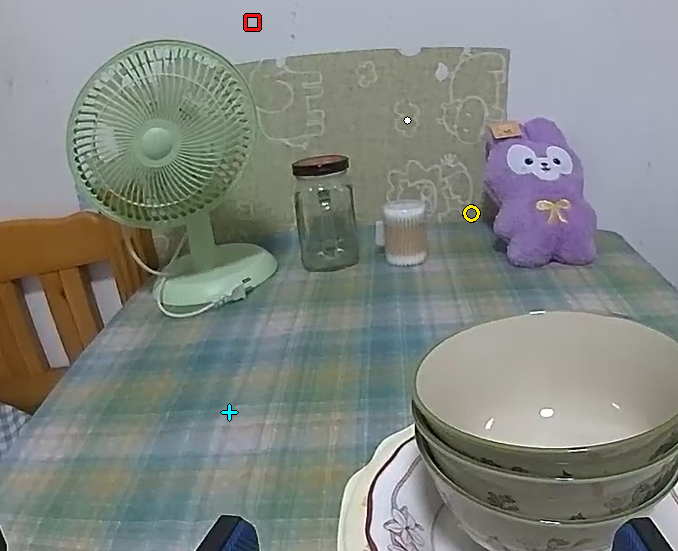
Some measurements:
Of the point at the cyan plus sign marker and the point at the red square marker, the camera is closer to the point at the cyan plus sign marker.
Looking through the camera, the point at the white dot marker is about 75.4 centimeters away.
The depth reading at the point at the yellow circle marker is 79.6 centimeters.
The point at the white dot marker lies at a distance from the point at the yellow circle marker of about 17.2 centimeters.
